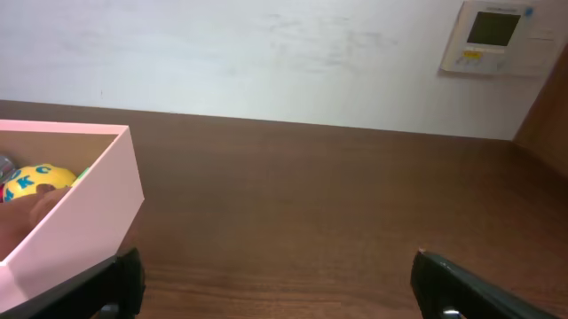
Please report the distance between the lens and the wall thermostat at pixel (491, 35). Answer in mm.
520
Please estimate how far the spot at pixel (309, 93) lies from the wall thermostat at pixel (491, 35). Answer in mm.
346
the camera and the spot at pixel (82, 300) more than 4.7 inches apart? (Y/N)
N
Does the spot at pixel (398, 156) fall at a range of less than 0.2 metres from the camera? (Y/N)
N
